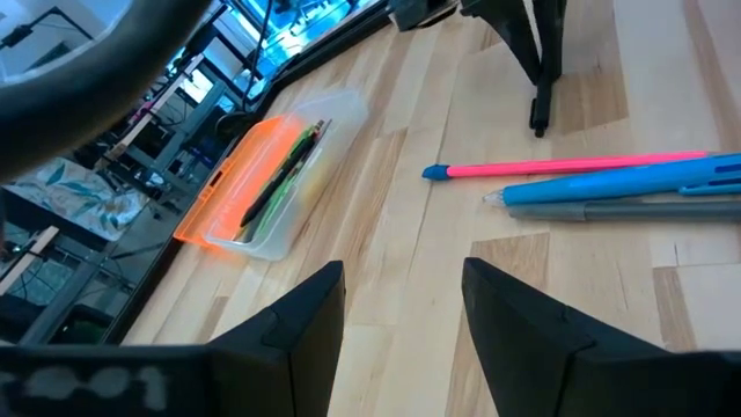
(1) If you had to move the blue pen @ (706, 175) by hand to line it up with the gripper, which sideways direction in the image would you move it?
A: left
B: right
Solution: A
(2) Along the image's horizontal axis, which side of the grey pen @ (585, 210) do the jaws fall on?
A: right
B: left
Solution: B
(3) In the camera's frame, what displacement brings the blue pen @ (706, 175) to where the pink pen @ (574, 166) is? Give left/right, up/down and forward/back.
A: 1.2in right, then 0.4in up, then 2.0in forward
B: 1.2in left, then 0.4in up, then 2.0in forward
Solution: B
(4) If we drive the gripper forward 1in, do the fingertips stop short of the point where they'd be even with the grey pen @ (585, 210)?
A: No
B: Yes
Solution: B
